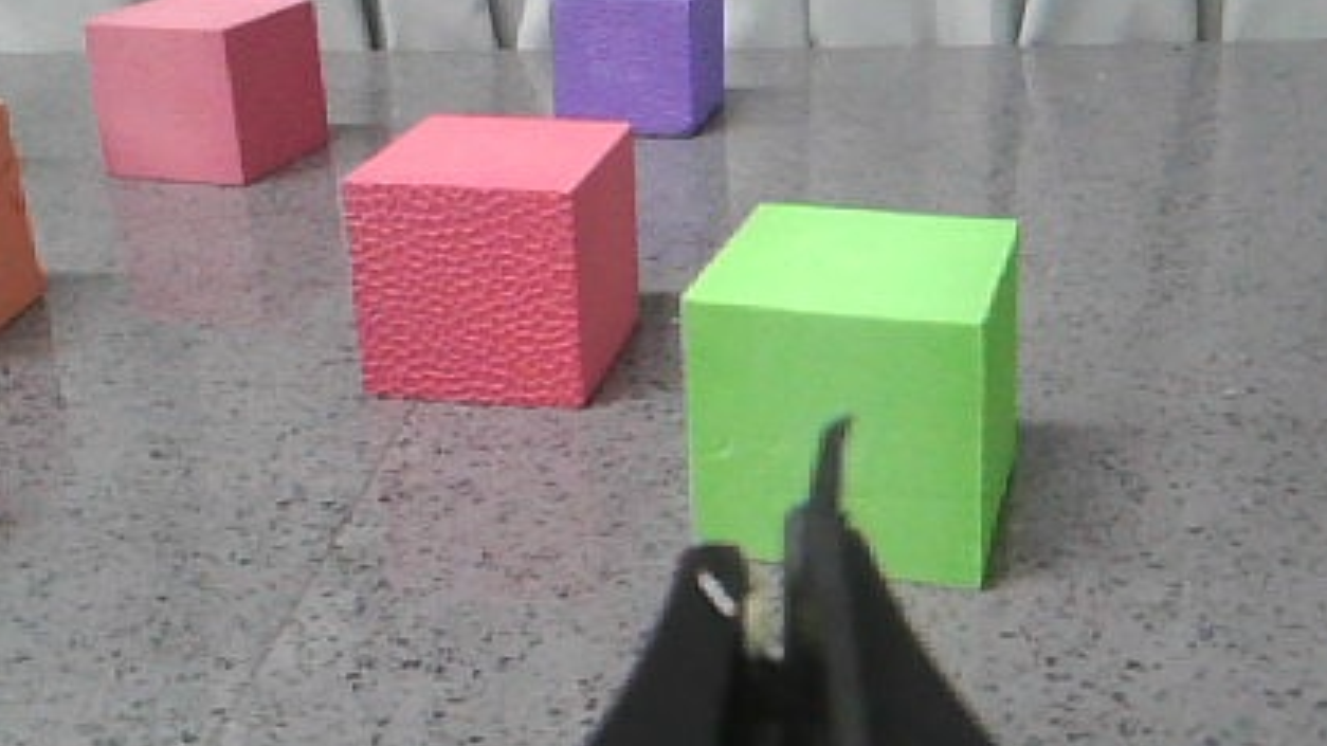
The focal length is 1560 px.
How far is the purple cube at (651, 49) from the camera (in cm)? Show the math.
Actual size ≈ 7.1 cm
Edge pixels: (553, 49), (722, 49)
Apparent size = 722 − 553 = 169 px
Distance = focal length × actual size / apparent size = 1560 × 7.1 / 169 = 65.5 cm
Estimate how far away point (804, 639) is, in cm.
9.6
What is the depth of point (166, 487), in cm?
36.7
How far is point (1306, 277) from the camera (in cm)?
47.5
